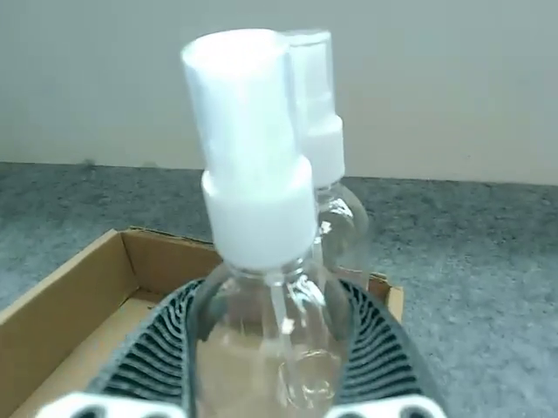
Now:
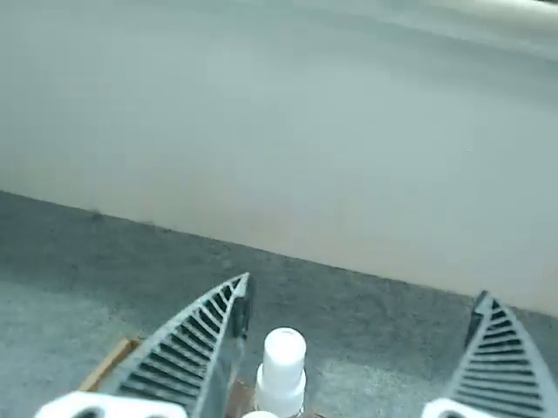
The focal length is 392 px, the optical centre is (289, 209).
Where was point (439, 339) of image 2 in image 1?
[510, 222]
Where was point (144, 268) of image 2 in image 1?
[145, 201]
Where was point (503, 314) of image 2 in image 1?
on the gripper
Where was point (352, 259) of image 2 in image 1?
[384, 162]
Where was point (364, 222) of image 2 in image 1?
[390, 109]
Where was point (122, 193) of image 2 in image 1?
[115, 134]
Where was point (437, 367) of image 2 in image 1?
[515, 247]
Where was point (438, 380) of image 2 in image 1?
[521, 258]
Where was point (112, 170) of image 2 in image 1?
[99, 106]
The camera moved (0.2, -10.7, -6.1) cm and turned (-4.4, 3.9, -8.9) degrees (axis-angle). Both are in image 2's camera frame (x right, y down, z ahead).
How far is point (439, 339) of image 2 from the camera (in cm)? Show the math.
Match in image 1: (510, 222)
Lens distortion: small
Without the rotation = (510, 222) rotated by (4.4, -3.9, 8.9) degrees = (473, 223)
Disparity in y = 223 - 339 = -116 px
Pixels from centre = 223 - 209 = 14 px
Depth = (focal length * move down - pixels from centre * move ahead) / disparity = (392 * (-10.7) - 14 * (-6.1)) / (-116) = (-4194.4 - (-85.4)) / (-116) = -4109 / (-116) = 35.4 cm
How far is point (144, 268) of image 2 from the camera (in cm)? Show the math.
Match in image 1: (145, 201)
Lens distortion: small
Without the rotation = (145, 201) rotated by (4.4, -3.9, 8.9) degrees = (118, 145)
Disparity in y = 145 - 268 = -123 px
Pixels from centre = 145 - 209 = -64 px
Depth = (focal length * move down - pixels from centre * move ahead) / disparity = (392 * (-10.7) - (-64) * (-6.1)) / (-123) = (-4194.4 - 390.4) / (-123) = -4584.8 / (-123) = 37.3 cm
